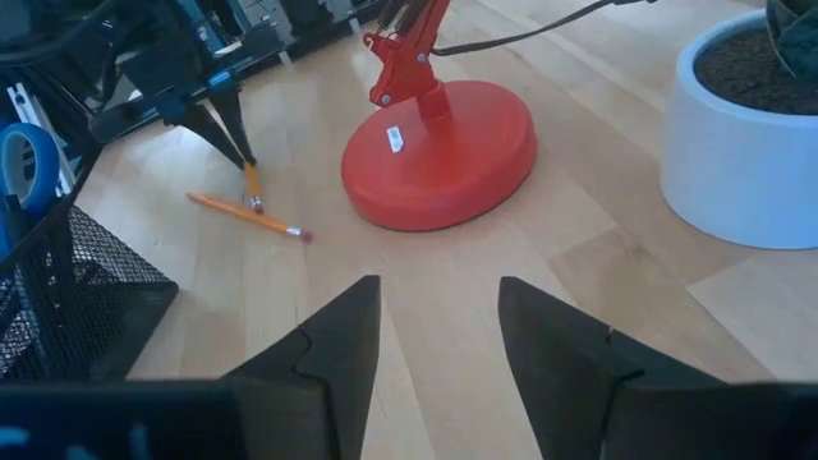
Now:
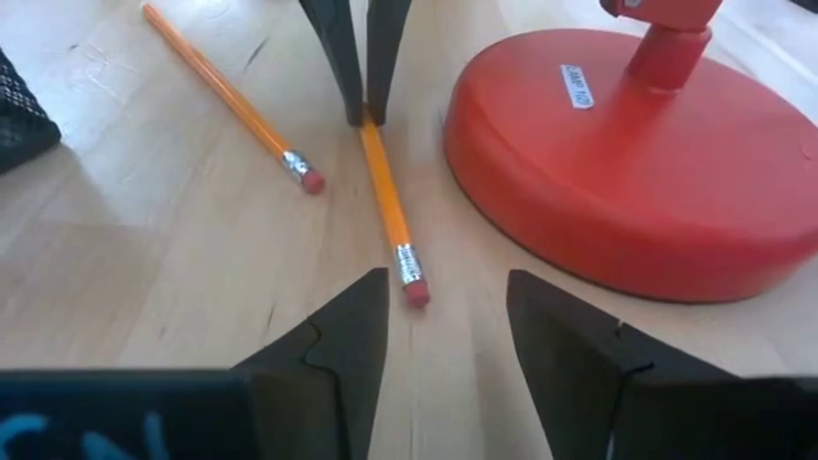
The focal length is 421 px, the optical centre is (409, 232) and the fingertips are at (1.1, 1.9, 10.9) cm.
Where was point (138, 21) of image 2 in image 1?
[181, 204]
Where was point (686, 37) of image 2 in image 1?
[432, 91]
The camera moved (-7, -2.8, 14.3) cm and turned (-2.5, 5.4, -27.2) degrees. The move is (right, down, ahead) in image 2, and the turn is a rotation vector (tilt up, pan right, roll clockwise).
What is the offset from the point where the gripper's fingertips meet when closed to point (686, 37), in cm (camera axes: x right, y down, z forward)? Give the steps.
Same point in image 1: (432, 91)
Lens distortion: small
Corrected for the turn = (432, 91) rotated by (2.5, -5.4, 27.2) degrees = (460, 89)
Disparity in x = 460 - 686 = -226 px
Pixels from centre = 460 - 409 = 51 px
Depth = (focal length * move right - pixels from centre * move ahead) / disparity = (421 * (-7) - 51 * 14.3) / (-226) = (-2947 - 729.3) / (-226) = -3676.3 / (-226) = 16.3 cm
Right of the camera ~ 10.9 cm
Down from the camera ~ -7.7 cm
Offset = (right, down, depth) - fingertips = (10.9, -7.7, 16.3) - (1.1, 1.9, 10.9) = (9.8, -9.6, 5.4) cm
Between the fingers? no
